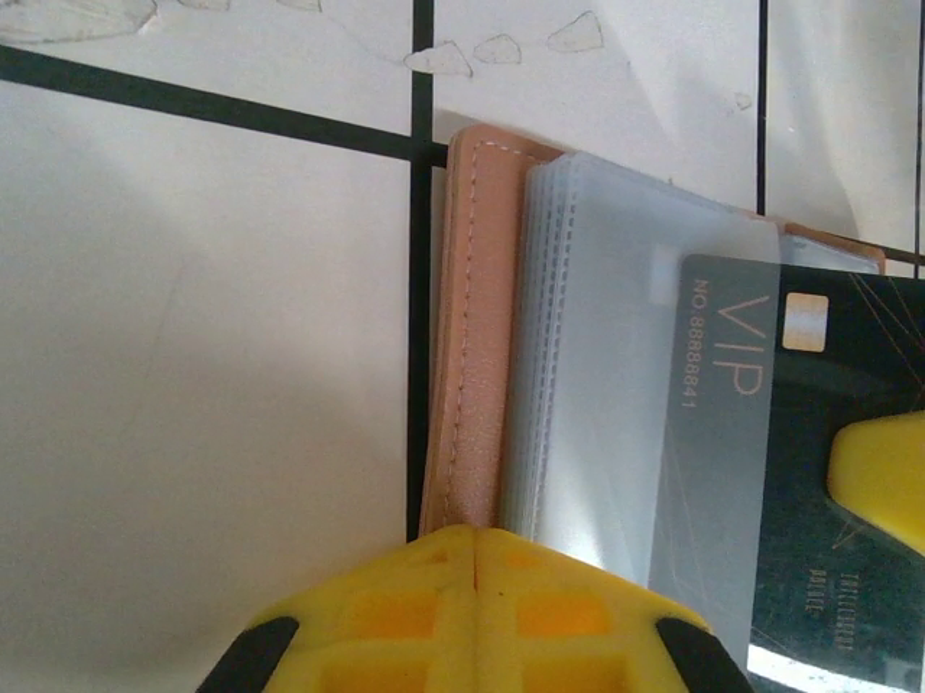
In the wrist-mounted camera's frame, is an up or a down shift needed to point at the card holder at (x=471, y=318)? up
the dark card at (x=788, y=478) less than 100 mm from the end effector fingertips yes
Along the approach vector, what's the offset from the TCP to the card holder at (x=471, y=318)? 16 mm
